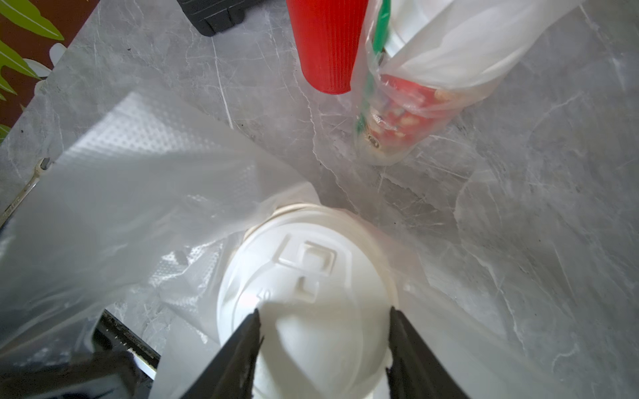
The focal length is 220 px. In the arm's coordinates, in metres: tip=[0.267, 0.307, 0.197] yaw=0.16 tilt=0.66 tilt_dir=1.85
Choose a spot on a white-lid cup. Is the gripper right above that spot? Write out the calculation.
White-lid cup: at (304, 273)
Where the gripper would land: (319, 326)
Offset right in the image ≈ -0.006 m
Offset up in the image ≈ 0.021 m
Image right, in the arm's axes = (cos(yaw), sin(yaw)) = (cos(0.16), sin(0.16)) = (0.987, 0.159)
Image up, in the arm's axes = (-sin(yaw), cos(yaw)) = (-0.159, 0.987)
Move = offset right × image right + offset up × image up = -0.006 × (0.987, 0.159) + 0.021 × (-0.159, 0.987) = (-0.009, 0.020) m
Target = tip + move = (0.267, 0.307) + (-0.009, 0.020) = (0.258, 0.327) m
Distance to move = √((-0.009)² + 0.020²) = 0.022 m
Lined up (within 0.02 m)? 0.022 ≥ 0.02, so no
